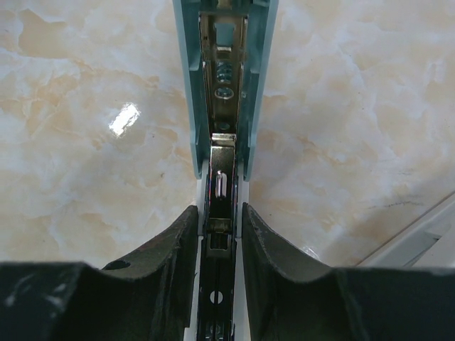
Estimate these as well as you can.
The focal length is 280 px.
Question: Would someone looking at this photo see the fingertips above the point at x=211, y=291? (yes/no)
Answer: Yes

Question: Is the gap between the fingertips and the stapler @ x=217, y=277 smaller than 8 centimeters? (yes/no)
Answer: Yes

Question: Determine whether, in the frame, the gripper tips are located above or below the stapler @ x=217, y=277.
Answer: Above

